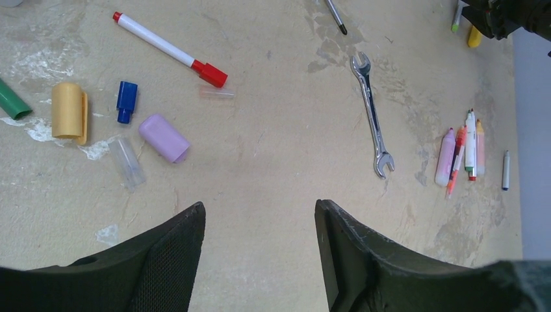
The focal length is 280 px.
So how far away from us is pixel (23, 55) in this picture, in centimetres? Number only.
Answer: 20.3
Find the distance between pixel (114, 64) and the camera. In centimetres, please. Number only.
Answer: 23.2
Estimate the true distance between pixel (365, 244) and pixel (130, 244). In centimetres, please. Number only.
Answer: 7.3
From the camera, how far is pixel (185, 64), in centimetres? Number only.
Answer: 25.9
